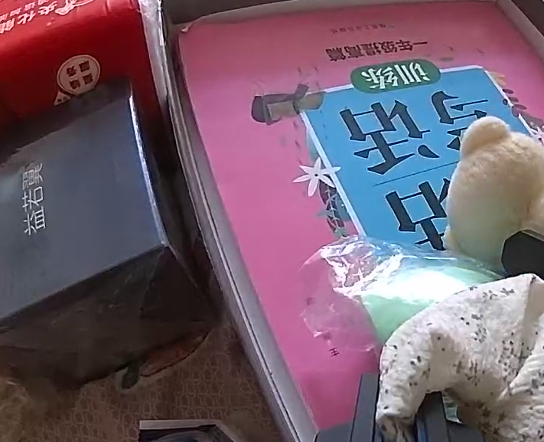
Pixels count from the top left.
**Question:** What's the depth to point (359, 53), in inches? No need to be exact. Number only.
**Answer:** 10

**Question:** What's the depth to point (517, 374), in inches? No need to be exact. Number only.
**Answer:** 4

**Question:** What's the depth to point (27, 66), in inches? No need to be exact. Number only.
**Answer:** 6

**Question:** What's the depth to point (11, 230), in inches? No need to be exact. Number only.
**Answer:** 5

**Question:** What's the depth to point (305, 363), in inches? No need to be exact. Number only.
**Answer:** 7

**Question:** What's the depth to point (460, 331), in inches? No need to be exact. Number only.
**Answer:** 4

